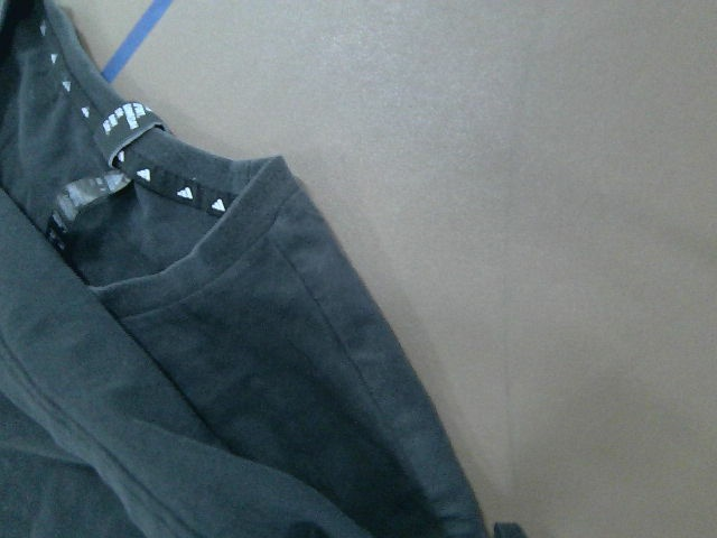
Range to the point at (37,290)? Answer: 8.0 inches
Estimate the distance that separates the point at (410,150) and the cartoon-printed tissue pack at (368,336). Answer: can't see any cartoon-printed tissue pack
